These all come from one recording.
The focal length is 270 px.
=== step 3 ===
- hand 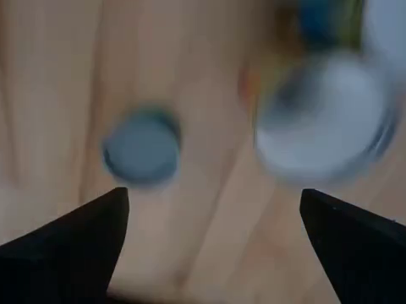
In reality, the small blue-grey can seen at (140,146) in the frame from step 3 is 6.1 centimeters wide.
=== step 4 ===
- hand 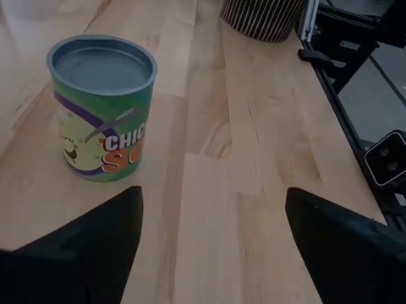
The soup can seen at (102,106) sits 15.7 centimeters from the camera.
